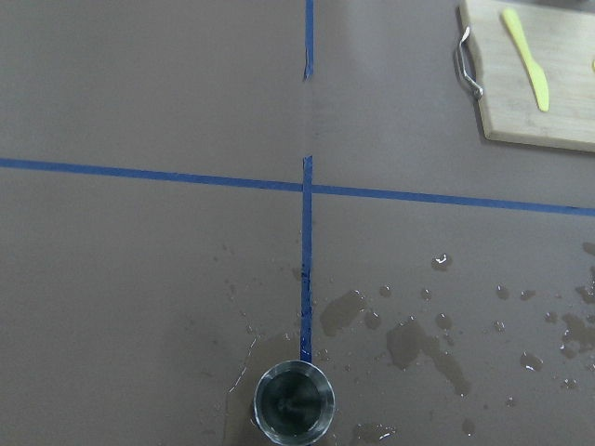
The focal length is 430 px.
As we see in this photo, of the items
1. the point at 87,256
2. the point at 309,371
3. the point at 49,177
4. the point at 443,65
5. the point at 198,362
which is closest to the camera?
the point at 309,371

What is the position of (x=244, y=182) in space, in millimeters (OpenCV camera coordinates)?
(-55, -44, 443)

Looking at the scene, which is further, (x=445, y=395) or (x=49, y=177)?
(x=49, y=177)

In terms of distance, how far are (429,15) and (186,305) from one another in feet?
1.637

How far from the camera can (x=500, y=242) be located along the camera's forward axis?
45.4 centimetres

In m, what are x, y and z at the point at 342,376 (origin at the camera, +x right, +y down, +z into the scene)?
(0.039, 0.131, 0.375)

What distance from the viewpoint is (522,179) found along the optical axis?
0.493 metres

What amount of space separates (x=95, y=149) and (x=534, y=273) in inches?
18.29

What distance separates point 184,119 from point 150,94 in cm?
5.0

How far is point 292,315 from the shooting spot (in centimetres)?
39.2

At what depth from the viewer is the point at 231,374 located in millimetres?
364

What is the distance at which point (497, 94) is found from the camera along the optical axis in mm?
521

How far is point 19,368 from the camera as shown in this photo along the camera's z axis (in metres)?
0.345

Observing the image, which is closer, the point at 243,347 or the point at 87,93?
the point at 243,347

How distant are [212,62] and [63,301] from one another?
0.305m

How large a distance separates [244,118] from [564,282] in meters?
0.379

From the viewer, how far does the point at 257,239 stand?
419mm

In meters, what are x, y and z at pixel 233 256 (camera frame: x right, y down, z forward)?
(-0.061, 0.030, 0.408)

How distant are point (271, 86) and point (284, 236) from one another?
0.618ft

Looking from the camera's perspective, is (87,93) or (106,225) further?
(87,93)

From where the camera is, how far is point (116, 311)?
37.3 centimetres

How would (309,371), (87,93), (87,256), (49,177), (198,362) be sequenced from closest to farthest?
(309,371)
(198,362)
(87,256)
(49,177)
(87,93)

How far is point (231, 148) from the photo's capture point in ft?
1.502
